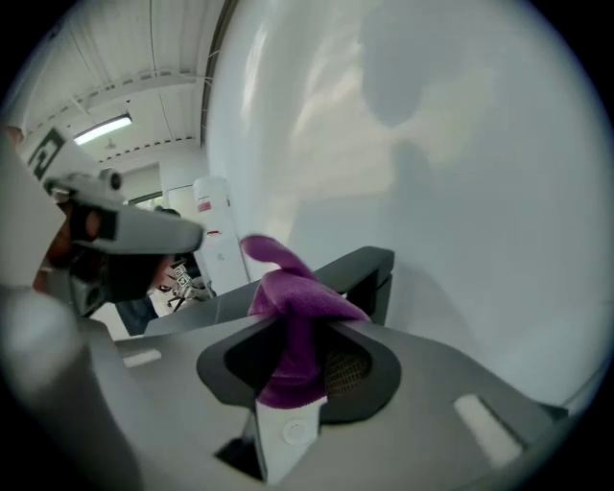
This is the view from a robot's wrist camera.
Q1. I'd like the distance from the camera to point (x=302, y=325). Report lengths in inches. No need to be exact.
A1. 4 inches.

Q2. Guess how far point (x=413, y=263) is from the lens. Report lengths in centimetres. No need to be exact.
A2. 17 centimetres.

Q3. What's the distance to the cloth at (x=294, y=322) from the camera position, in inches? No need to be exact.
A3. 4 inches.

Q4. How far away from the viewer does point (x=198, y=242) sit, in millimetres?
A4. 109 millimetres.

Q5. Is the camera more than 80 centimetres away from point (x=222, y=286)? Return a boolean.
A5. True

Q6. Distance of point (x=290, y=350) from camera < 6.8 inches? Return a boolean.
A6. True

